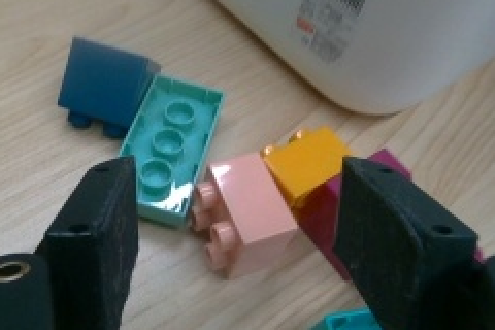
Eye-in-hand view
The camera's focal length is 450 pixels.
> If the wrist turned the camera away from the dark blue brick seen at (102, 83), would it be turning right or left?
right
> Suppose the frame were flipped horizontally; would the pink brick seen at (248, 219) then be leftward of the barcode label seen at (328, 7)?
no
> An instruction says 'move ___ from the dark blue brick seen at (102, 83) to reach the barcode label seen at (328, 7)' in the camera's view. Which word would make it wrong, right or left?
left
